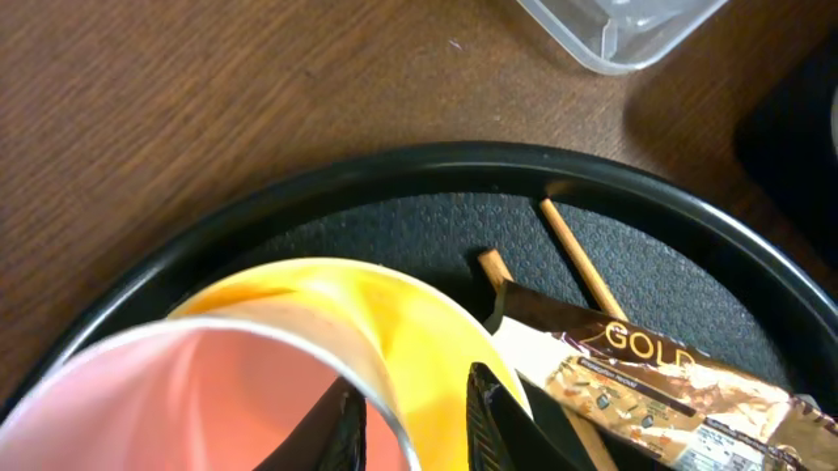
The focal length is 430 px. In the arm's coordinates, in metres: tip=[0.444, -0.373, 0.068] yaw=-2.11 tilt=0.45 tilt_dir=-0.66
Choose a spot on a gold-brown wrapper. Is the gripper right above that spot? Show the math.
Gold-brown wrapper: pixel (655, 380)
Where the gripper would land: (409, 340)
Error right in the picture ≈ 0.079 m
Error up in the picture ≈ -0.012 m
Picture right, in the arm's axes = (cos(yaw), sin(yaw)) = (cos(-2.11), sin(-2.11)) = (-0.513, -0.858)
Picture up, in the arm's axes = (-sin(yaw), cos(yaw)) = (0.858, -0.513)
Move = error right · picture right + error up · picture up = 0.079 · (-0.513, -0.858) + (-0.012) · (0.858, -0.513) = (-0.051, -0.062) m
New position = tip + move = (0.444, -0.373) + (-0.051, -0.062) = (0.393, -0.435) m
Length of the move = √((-0.051)² + (-0.062)²) = 0.080 m
Lined up (within 0.02 m)? 0.080 ≥ 0.02, so no
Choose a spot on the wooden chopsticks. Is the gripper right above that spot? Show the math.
Wooden chopsticks: pixel (584, 267)
Where the gripper would land: (409, 340)
Error right in the picture ≈ 0.068 m
Error up in the picture ≈ 0.021 m
Picture right, in the arm's axes = (cos(yaw), sin(yaw)) = (cos(-2.11), sin(-2.11)) = (-0.513, -0.858)
Picture up, in the arm's axes = (-sin(yaw), cos(yaw)) = (0.858, -0.513)
Move = error right · picture right + error up · picture up = 0.068 · (-0.513, -0.858) + 0.021 · (0.858, -0.513) = (-0.017, -0.069) m
New position = tip + move = (0.444, -0.373) + (-0.017, -0.069) = (0.427, -0.442) m
Length of the move = √((-0.017)² + (-0.069)²) = 0.071 m
Lined up (within 0.02 m)? 0.071 ≥ 0.02, so no
